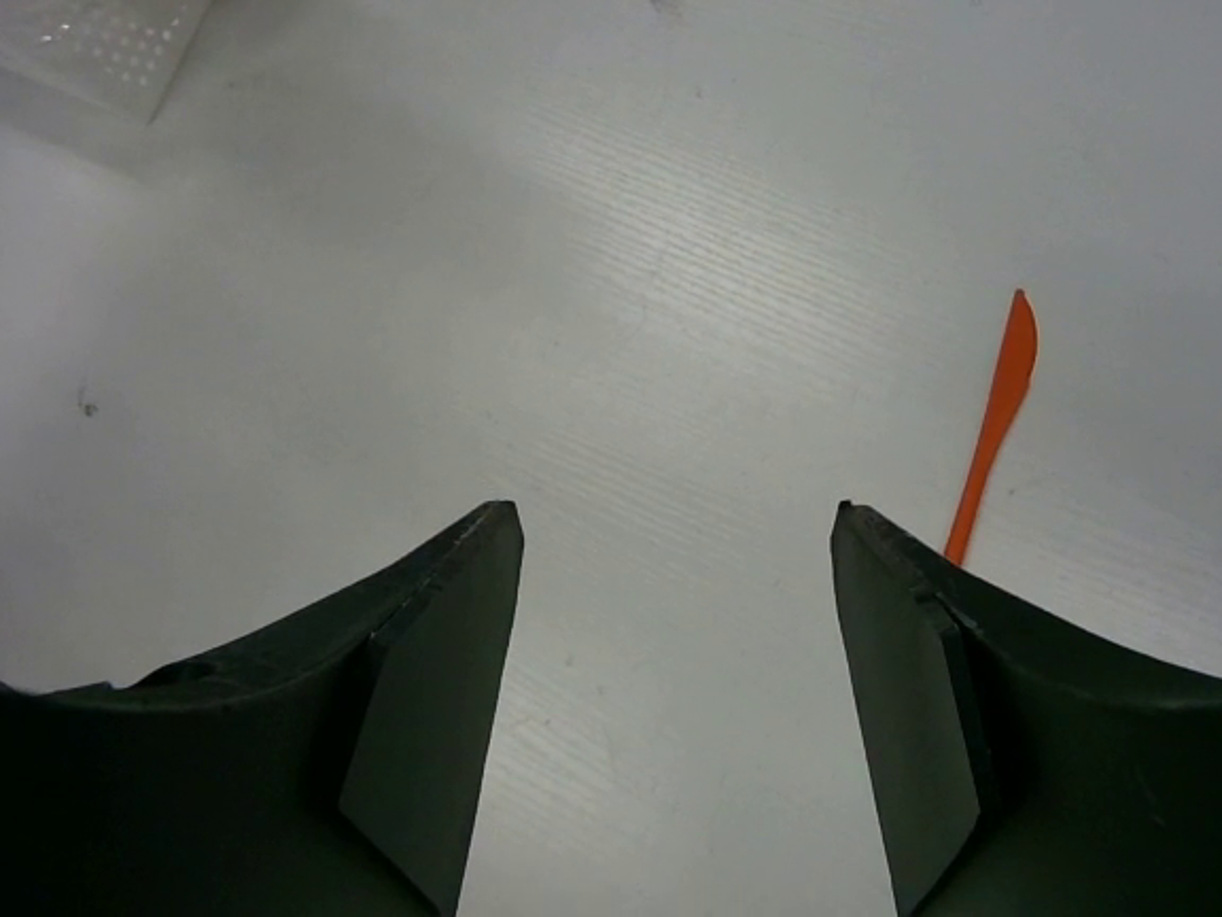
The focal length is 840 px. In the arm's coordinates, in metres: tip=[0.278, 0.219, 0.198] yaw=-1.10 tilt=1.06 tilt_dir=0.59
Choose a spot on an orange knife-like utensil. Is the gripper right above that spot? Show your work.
Orange knife-like utensil: pixel (996, 431)
Spot straight below the gripper: (780, 545)
Gap right in the picture ≈ 0.085 m
Gap up in the picture ≈ 0.042 m
Picture right, in the arm's axes = (cos(yaw), sin(yaw)) = (cos(-1.10), sin(-1.10)) = (0.454, -0.891)
Picture up, in the arm's axes = (-sin(yaw), cos(yaw)) = (0.891, 0.454)
Move = gap right × picture right + gap up × picture up = 0.085 × (0.454, -0.891) + 0.042 × (0.891, 0.454) = (0.076, -0.057) m
New position = tip + move = (0.278, 0.219) + (0.076, -0.057) = (0.354, 0.162) m
Length of the move = √(0.076² + (-0.057)²) = 0.095 m
Lined up (within 0.02 m)? 0.095 ≥ 0.02, so no
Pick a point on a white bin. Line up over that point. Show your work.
White bin: pixel (107, 7)
Spot straight below the gripper: (780, 545)
Gap right in the picture ≈ -0.300 m
Gap up in the picture ≈ 0.248 m
Picture right, in the arm's axes = (cos(yaw), sin(yaw)) = (cos(-1.10), sin(-1.10)) = (0.454, -0.891)
Picture up, in the arm's axes = (-sin(yaw), cos(yaw)) = (0.891, 0.454)
Move = gap right × picture right + gap up × picture up = -0.300 × (0.454, -0.891) + 0.248 × (0.891, 0.454) = (0.085, 0.380) m
New position = tip + move = (0.278, 0.219) + (0.085, 0.380) = (0.363, 0.599) m
Length of the move = √(0.085² + 0.380²) = 0.389 m
Lined up before the move (within 0.02 m)? 0.389 ≥ 0.02, so no
